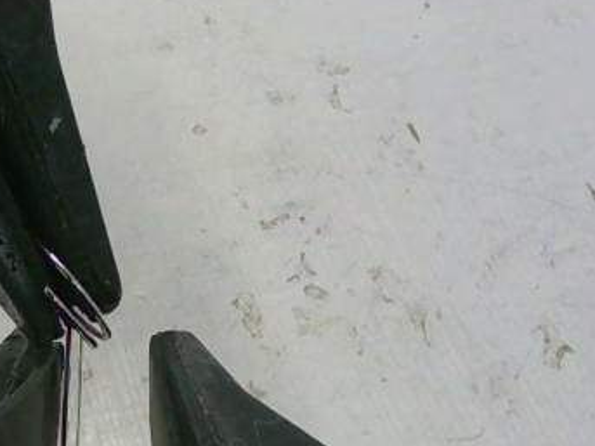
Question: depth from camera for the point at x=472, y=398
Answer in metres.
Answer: about 0.33 m

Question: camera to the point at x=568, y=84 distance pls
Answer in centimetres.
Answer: about 45 cm

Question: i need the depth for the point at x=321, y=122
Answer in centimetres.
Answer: about 40 cm

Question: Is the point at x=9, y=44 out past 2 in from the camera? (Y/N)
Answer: Y

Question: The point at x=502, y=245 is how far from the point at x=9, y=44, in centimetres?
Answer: about 32 cm

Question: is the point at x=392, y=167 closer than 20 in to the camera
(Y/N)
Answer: Y

